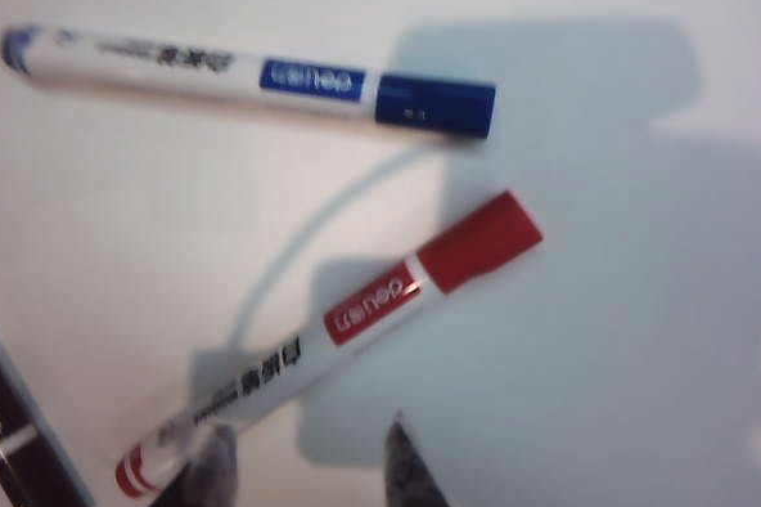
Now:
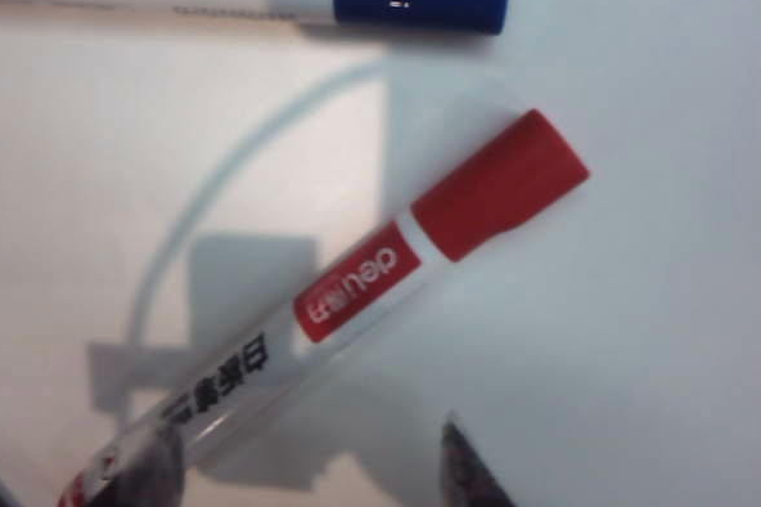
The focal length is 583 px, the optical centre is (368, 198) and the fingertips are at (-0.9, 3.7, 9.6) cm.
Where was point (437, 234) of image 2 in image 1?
[434, 273]
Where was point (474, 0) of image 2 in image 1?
[469, 117]
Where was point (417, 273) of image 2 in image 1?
[416, 300]
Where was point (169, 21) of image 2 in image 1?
[266, 115]
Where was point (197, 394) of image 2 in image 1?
[243, 382]
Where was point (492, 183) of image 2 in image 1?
[475, 239]
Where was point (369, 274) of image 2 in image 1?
[382, 298]
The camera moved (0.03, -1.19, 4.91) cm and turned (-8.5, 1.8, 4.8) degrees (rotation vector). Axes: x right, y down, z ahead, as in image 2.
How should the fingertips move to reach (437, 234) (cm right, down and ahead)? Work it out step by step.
In image 1: (434, 273)
Lens distortion: small
Corrected for the turn = (434, 273) rotated by (8.5, -1.8, -4.8) degrees = (417, 181)
Parallax in y = 181 − 234 = -53 px
Pixels from centre = 181 − 198 = -17 px
Depth = (focal length × move down − pixels from centre × move ahead) ÷ parallax = (583 × (-1.19) − (-17) × 4.91) ÷ (-53) = (-693.77 − (-83.47)) ÷ (-53) = -610.3 ÷ (-53) = 11.5 cm
Right of the camera = (x − centre x) × depth ÷ focal length = (437 − 368) × 11.5 ÷ 583 = 1.4 cm
Down from the camera = (y − centre y) × depth ÷ focal length = (234 − 198) × 11.5 ÷ 583 = 0.7 cm
From the fingertips = (right, down, depth) − fingertips = (1.4, 0.7, 11.5) − (-0.9, 3.7, 9.6) = (2.3, -3.0, 1.9) cm
Between the fingers? no
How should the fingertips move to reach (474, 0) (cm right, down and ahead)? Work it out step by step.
In image 1: (469, 117)
Lens distortion: small
Corrected for the turn = (469, 117) rotated by (8.5, -1.8, -4.8) degrees = (442, 19)
Parallax in x = 442 − 474 = -32 px
Pixels from centre = 442 − 368 = 74 px
Depth = (focal length × move right − pixels from centre × move ahead) ÷ parallax = (583 × 0.03 − 74 × 4.91) ÷ (-32) = (17.49 − 363.34) ÷ (-32) = -345.85 ÷ (-32) = 10.8 cm
Right of the camera = (x − centre x) × depth ÷ focal length = (474 − 368) × 10.8 ÷ 583 = 2.0 cm
Down from the camera = (y − centre y) × depth ÷ focal length = (0 − 198) × 10.8 ÷ 583 = -3.7 cm
From the fingertips = (right, down, depth) − fingertips = (2.0, -3.7, 10.8) − (-0.9, 3.7, 9.6) = (2.9, -7.4, 1.2) cm
Between the fingers? no
